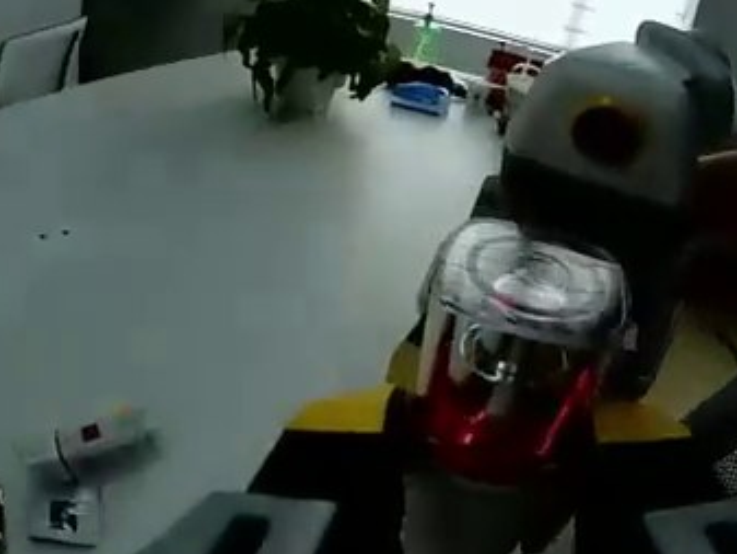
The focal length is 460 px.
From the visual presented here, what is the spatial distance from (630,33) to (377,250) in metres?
2.094

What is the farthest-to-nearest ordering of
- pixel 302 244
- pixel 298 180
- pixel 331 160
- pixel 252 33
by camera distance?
1. pixel 252 33
2. pixel 331 160
3. pixel 298 180
4. pixel 302 244

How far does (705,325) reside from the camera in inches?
67.80

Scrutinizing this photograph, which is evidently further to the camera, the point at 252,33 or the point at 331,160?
the point at 252,33

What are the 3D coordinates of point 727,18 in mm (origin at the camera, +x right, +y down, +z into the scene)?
(1691, -1214, 1457)

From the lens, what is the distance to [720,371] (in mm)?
1467

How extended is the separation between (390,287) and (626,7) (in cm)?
215.7

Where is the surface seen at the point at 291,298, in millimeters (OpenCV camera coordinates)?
(-80, 24, 475)

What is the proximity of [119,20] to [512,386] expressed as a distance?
12.161ft

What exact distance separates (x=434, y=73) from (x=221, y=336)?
1099 mm

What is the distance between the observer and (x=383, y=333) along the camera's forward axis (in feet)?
1.475

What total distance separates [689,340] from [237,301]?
192.0 cm

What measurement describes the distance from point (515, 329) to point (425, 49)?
67.61 inches

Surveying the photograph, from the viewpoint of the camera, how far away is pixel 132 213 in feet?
1.803

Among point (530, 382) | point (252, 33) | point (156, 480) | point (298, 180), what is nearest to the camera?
point (530, 382)

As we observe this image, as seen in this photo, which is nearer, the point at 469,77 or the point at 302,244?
the point at 302,244

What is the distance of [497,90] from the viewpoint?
3.895 feet

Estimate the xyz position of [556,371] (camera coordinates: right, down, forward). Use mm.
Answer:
(38, 21, 90)

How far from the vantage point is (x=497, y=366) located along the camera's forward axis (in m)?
0.092

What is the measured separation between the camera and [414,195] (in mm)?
708

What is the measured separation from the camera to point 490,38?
2.031 m

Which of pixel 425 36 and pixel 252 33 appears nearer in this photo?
pixel 252 33

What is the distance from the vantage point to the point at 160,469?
0.294 m
